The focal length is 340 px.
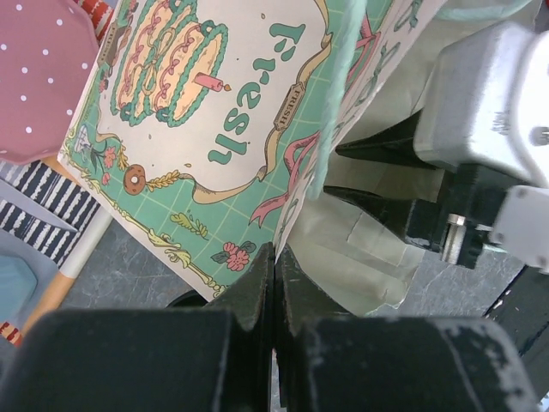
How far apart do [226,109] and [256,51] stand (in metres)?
0.034

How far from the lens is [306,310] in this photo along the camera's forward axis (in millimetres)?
78

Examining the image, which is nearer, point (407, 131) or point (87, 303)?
point (407, 131)

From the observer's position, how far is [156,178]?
0.202 metres

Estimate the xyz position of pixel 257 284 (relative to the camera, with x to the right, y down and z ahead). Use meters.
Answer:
(-0.006, 0.022, 0.096)

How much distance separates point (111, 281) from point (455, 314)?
0.402m

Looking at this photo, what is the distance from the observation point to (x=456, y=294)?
15.14 inches

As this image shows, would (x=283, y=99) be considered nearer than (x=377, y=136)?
Yes

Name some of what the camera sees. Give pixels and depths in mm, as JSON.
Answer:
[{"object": "bag", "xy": [214, 172], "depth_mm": 186}]

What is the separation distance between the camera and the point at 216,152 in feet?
0.610

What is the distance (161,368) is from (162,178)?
0.182 metres

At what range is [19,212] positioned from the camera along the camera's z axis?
380mm

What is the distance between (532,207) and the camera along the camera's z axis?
91 mm

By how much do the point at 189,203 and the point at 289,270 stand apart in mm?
106

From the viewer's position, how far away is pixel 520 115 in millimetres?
92

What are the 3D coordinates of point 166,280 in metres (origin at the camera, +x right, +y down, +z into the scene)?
(-0.131, 0.085, 0.390)

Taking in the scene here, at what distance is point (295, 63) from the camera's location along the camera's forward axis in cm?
15.9

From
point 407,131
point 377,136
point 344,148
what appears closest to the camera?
point 407,131
